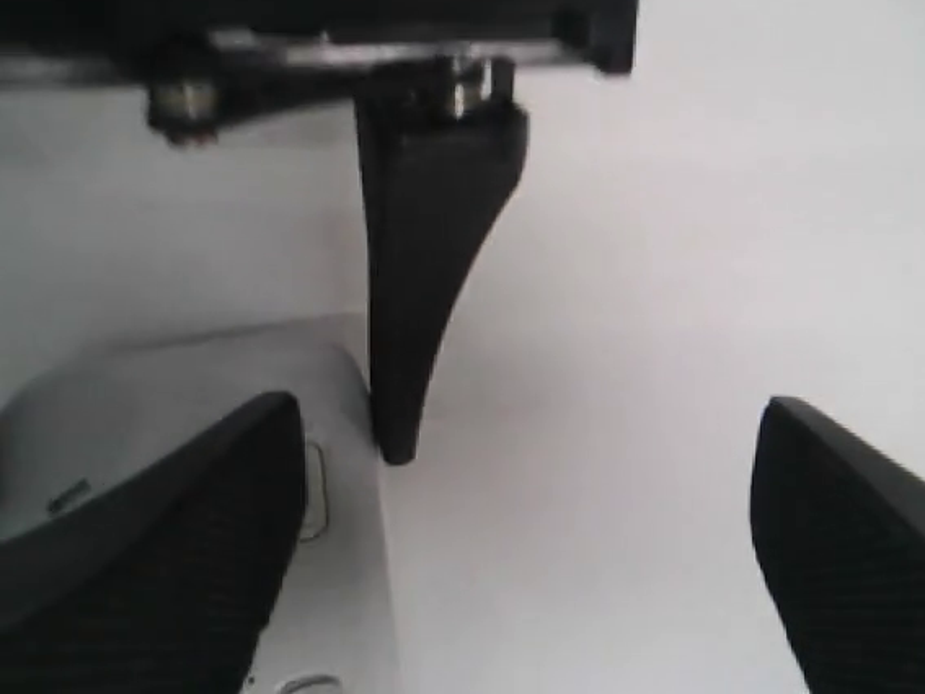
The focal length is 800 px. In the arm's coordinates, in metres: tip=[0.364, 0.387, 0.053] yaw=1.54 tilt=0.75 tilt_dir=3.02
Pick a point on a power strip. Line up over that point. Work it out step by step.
Power strip: at (181, 384)
Spot straight below the gripper: (493, 529)
Offset right in the image ~ -0.067 m
Offset up in the image ~ 0.026 m
Image right, in the arm's axes = (cos(yaw), sin(yaw)) = (cos(1.54), sin(1.54)) = (0.031, 1.000)
Image up, in the arm's axes = (-sin(yaw), cos(yaw)) = (-1.000, 0.031)
Move = offset right * image right + offset up * image up = -0.067 * (0.031, 1.000) + 0.026 * (-1.000, 0.031) = (-0.028, -0.066) m
Goal = tip + move = (0.364, 0.387) + (-0.028, -0.066) = (0.336, 0.321) m
Distance to move = sqrt((-0.028)**2 + (-0.066)**2) = 0.072 m
Already lined up (within 0.02 m)? 0.072 >= 0.02, so no
